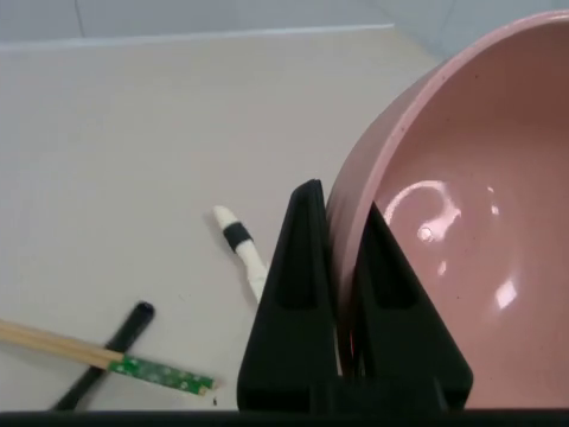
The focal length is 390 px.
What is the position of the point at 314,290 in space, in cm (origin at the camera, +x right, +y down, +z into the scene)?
(0.6, 1.6, 8.2)

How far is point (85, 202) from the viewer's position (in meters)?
0.408

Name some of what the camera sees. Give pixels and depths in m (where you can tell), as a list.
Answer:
- black band [235, 231]
- black handle [132, 329]: 0.323 m

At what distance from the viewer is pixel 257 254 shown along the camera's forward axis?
39.1cm

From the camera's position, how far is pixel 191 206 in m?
0.427

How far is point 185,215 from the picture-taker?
1.372 ft

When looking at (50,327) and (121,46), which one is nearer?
(50,327)

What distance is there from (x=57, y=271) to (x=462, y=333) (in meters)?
0.338

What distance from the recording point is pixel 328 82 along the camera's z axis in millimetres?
650

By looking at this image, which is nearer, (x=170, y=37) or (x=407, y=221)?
(x=407, y=221)

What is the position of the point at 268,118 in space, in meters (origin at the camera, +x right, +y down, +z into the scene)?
(-0.023, -0.135, 0.554)

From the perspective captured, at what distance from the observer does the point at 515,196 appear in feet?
0.523

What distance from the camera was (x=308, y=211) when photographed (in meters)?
0.103

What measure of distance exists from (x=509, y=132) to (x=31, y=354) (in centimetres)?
35.3

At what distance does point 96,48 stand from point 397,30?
623 millimetres

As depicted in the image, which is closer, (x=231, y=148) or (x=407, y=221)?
(x=407, y=221)

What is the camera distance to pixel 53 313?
0.330 metres

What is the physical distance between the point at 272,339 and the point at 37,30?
0.675 m
